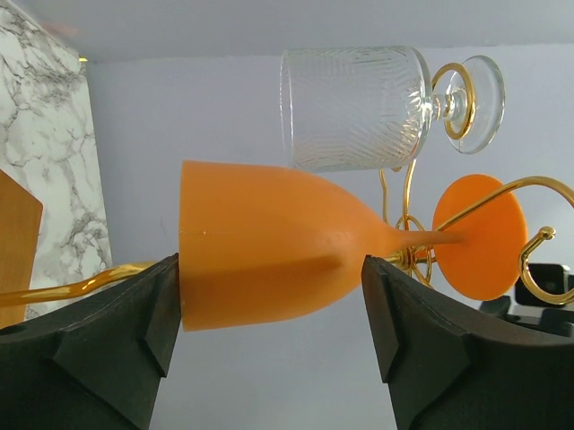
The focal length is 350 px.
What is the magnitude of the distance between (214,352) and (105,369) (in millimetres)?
546

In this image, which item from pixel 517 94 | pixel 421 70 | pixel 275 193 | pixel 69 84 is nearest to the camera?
pixel 275 193

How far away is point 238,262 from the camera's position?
13.0 centimetres

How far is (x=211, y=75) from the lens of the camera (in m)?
0.55

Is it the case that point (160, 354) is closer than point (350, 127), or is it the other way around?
point (160, 354)

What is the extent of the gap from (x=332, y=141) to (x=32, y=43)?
0.38 metres

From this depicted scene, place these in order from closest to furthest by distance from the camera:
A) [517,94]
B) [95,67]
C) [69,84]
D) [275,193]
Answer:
[275,193]
[69,84]
[95,67]
[517,94]

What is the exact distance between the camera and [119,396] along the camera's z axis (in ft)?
0.30

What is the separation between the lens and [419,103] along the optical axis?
0.18m

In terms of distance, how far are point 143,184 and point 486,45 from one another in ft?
2.02

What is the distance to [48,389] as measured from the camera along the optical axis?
64 mm

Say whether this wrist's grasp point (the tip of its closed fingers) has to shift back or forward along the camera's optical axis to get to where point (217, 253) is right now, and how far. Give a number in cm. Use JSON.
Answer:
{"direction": "back", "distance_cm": 2.1}

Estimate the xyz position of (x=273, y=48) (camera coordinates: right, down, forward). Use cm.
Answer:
(-2.6, -26.5, 54.2)

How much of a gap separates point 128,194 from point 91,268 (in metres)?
0.14

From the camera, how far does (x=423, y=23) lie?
49.7 centimetres

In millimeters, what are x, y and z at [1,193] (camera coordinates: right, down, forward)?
(-222, -20, 267)

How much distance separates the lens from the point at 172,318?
5.12 inches

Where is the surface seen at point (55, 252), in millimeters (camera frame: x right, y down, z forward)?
(-253, 35, 374)

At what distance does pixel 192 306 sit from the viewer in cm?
13.3

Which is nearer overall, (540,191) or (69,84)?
(69,84)

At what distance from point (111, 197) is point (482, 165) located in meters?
0.62

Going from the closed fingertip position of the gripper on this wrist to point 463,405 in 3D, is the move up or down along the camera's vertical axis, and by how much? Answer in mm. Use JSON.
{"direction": "down", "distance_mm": 17}

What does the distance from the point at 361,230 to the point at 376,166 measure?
66mm

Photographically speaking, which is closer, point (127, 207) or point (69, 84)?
point (69, 84)

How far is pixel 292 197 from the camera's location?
0.14m

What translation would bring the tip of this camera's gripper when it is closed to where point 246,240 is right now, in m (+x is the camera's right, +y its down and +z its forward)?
(-0.010, -0.011, -0.019)

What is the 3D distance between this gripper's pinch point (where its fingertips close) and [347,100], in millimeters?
90
